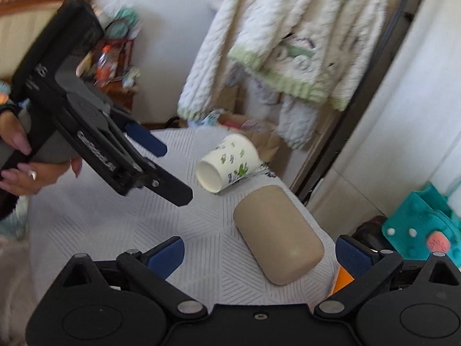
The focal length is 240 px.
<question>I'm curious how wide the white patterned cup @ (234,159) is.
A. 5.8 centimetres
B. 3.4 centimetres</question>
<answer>A</answer>
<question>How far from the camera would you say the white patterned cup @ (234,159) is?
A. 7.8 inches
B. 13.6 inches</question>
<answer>B</answer>
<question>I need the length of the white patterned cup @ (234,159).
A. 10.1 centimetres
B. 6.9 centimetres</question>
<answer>A</answer>
